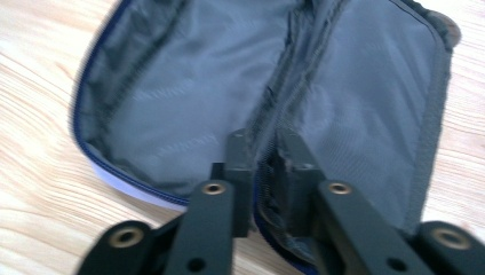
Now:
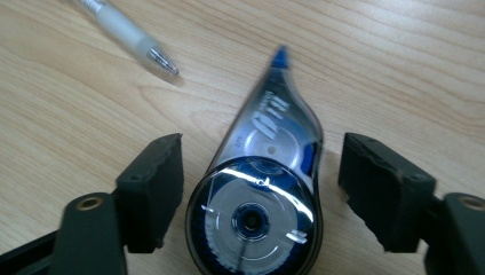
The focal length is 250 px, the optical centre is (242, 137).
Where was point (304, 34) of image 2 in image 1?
out of view
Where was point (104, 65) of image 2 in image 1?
out of view
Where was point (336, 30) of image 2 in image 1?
out of view
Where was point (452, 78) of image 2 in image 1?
out of view
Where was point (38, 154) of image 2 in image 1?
out of view
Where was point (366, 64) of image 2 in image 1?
out of view
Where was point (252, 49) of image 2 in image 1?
out of view
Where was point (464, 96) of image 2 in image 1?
out of view
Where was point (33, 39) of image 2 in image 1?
out of view
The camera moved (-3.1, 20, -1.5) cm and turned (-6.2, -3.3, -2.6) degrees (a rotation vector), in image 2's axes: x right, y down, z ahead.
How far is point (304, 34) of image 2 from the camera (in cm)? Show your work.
Same point in image 1: out of view, so can't triangulate
Depth ≈ 13.0 cm
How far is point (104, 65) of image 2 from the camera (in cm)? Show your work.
Same point in image 1: out of view, so can't triangulate
Depth ≈ 12.8 cm
